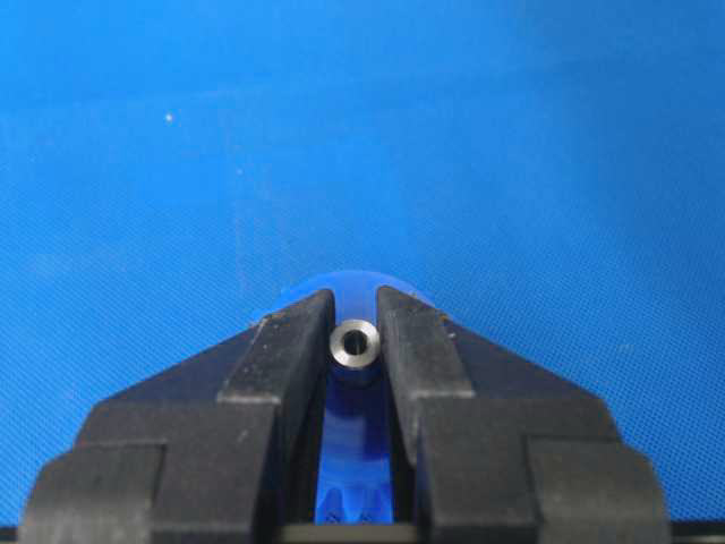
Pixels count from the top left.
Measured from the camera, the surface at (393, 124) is 25.3 cm away.
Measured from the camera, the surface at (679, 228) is 23.4 cm away.
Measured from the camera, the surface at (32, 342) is 20.7 cm away.
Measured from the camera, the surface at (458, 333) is 12.7 cm away.
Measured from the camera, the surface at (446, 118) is 25.5 cm away.
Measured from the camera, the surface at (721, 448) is 19.8 cm away.
